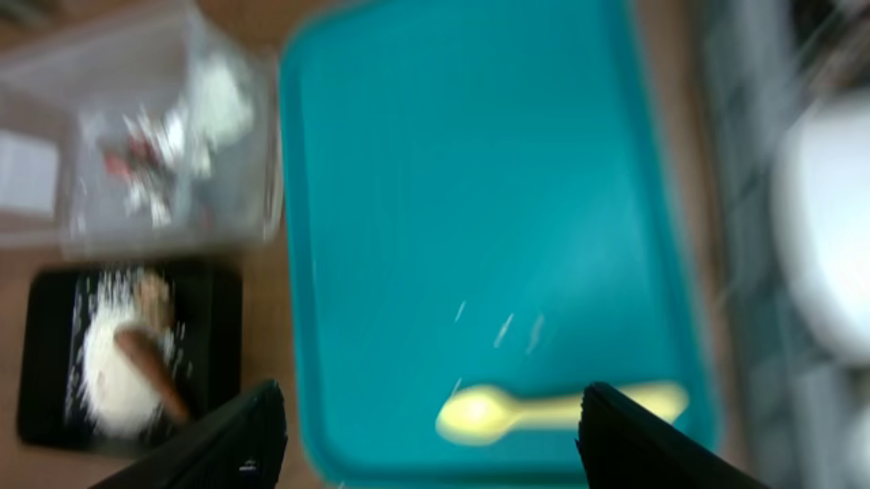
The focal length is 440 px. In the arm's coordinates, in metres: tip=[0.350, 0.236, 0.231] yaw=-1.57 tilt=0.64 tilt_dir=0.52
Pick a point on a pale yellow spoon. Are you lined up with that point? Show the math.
Pale yellow spoon: at (481, 413)
Going straight down, the gripper lands at: (546, 327)
Error right in the picture: about -0.045 m
Error up in the picture: about -0.060 m
Picture right, in the arm's axes = (cos(yaw), sin(yaw)) = (cos(-1.57), sin(-1.57)) = (0.001, -1.000)
Picture up, in the arm's axes = (-sin(yaw), cos(yaw)) = (1.000, 0.001)
Move = error right * picture right + error up * picture up = -0.045 * (0.001, -1.000) + (-0.060) * (1.000, 0.001) = (-0.060, 0.045) m
Target = tip + move = (0.350, 0.236) + (-0.060, 0.045) = (0.290, 0.281) m
Distance to move = sqrt((-0.060)^2 + 0.045^2) = 0.075 m
Lined up (within 0.02 m)? 0.075 >= 0.02, so no
